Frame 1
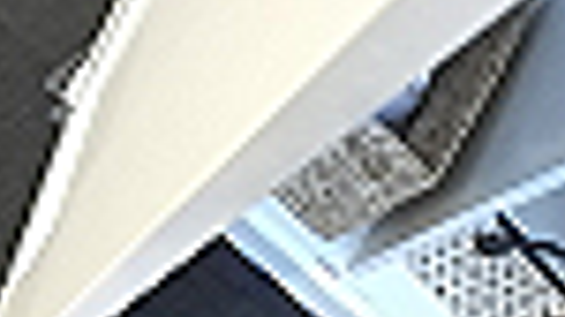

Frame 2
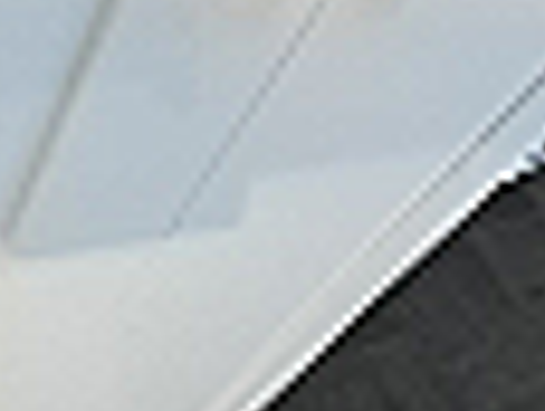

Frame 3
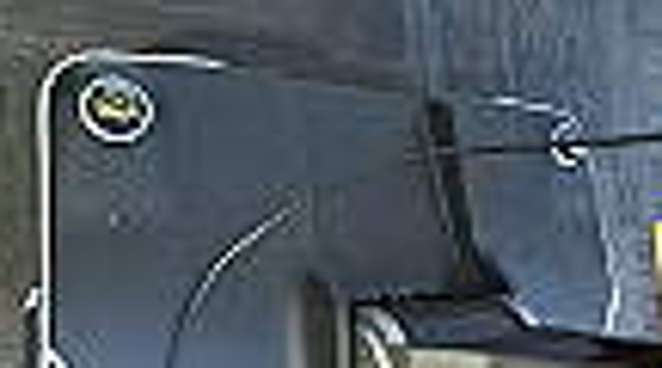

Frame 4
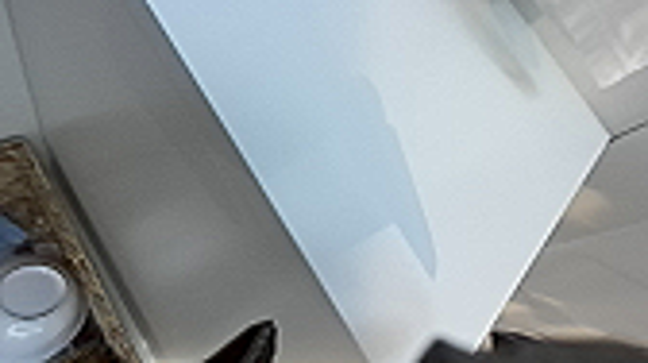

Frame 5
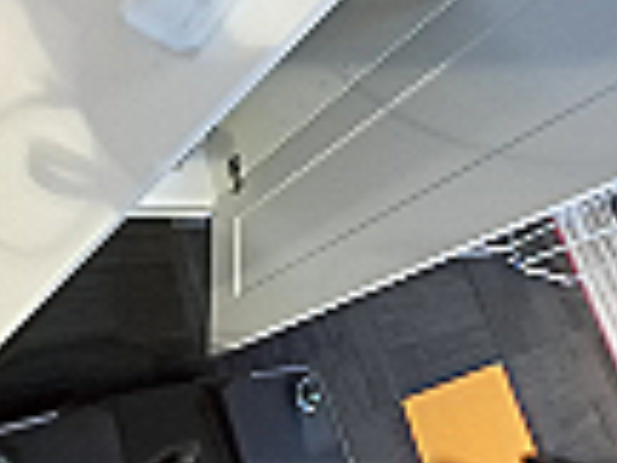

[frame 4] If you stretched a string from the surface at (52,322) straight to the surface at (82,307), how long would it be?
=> ~45 mm
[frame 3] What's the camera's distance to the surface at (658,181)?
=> Estimated at 1195 mm.
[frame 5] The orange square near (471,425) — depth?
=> 1618 mm or so.
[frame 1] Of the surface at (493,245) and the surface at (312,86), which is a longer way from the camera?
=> The surface at (493,245), by depth.
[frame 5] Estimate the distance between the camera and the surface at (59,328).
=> 964 mm.
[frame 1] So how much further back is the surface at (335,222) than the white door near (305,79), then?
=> By about 657 mm.
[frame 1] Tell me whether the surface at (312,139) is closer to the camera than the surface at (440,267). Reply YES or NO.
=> YES
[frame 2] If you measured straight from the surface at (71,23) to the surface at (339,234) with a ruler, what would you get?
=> About 381 mm, straight-line.
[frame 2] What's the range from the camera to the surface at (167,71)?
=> 390 mm, roughly.
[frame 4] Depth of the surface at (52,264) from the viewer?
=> Maybe 583 mm.
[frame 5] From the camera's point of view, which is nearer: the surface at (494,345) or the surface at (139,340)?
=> The surface at (139,340) sits closer.
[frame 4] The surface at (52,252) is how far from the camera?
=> It's 583 mm away.
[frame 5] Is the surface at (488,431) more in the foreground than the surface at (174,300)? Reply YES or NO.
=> NO
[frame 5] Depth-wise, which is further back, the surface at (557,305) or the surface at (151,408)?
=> The surface at (557,305) is farther.
